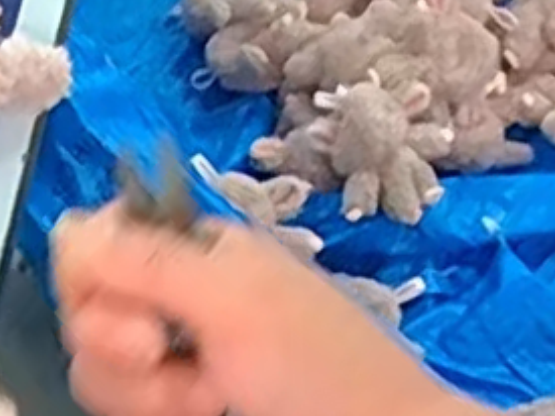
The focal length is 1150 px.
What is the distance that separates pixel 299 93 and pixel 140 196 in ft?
2.483

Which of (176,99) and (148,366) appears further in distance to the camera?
(176,99)

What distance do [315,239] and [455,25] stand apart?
0.251m

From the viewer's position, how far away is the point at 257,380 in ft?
1.079

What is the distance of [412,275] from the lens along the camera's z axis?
1059 millimetres

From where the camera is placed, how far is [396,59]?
105.3cm

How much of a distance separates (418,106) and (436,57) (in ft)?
0.168

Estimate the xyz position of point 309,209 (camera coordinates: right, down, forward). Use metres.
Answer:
(0.028, 0.001, 1.023)

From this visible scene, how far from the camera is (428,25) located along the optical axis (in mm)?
1057

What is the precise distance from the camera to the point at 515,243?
105.4cm

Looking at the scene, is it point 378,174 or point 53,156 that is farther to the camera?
point 378,174

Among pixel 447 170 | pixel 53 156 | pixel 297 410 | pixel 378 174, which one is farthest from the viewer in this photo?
pixel 447 170

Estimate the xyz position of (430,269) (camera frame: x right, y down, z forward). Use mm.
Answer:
(136, 54, 1056)

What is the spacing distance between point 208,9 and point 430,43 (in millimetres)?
233

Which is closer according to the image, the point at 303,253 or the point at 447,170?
the point at 303,253

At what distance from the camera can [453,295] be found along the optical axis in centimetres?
104.1

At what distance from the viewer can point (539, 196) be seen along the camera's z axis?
106.1cm

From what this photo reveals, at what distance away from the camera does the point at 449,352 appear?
1.006 meters

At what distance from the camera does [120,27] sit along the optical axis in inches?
46.86

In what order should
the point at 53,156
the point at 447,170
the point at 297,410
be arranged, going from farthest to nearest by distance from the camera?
the point at 447,170 > the point at 53,156 > the point at 297,410

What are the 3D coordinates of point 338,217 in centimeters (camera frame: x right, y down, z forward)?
(5.3, 0.8, 103.1)

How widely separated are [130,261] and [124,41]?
2.877ft

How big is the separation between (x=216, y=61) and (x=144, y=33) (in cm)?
9.4
